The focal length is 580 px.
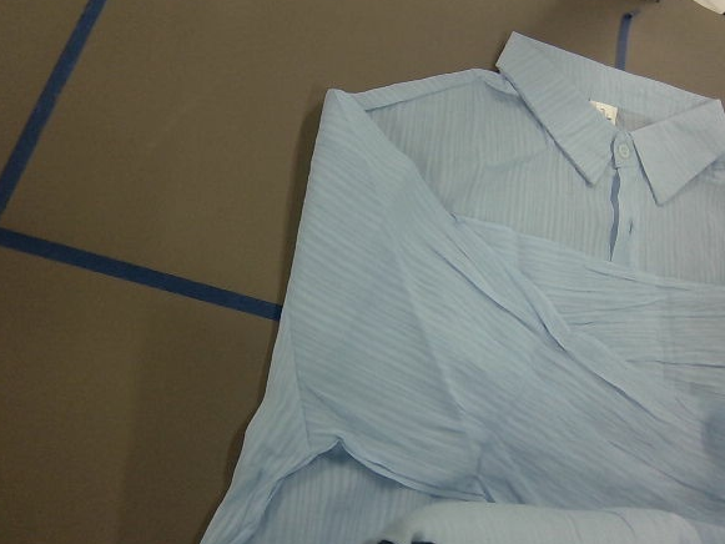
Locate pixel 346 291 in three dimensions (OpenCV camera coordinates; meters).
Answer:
(-0.010, 0.012, 0.367)

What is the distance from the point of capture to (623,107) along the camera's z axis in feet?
1.59

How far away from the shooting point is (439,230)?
0.40 meters

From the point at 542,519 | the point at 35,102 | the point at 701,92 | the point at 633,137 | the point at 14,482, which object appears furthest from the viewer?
the point at 701,92

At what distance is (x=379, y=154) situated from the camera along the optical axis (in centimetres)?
40.5

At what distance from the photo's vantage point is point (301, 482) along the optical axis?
12.87 inches

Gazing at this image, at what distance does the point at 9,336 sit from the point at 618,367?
38.2cm

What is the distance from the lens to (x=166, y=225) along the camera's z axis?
0.35m

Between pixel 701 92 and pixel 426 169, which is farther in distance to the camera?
pixel 701 92

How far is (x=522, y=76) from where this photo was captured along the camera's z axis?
0.46 metres

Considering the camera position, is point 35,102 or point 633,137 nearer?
point 35,102

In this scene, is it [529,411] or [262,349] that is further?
[529,411]

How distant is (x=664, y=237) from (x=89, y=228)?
41.6cm

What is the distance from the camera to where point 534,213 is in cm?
42.9

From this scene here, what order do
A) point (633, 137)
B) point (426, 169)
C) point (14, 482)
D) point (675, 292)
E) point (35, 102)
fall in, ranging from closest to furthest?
point (14, 482)
point (35, 102)
point (426, 169)
point (675, 292)
point (633, 137)

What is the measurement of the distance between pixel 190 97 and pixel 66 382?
190 millimetres

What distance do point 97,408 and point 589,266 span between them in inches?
13.37

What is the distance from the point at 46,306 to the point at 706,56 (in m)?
0.58

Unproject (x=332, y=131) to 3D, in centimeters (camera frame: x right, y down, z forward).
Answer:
(-2.1, -9.7, 39.8)

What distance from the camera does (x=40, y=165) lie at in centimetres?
33.9

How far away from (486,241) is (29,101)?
304mm

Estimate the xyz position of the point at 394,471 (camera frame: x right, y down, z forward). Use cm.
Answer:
(1.9, 11.8, 34.4)

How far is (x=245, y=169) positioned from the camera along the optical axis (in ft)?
1.23
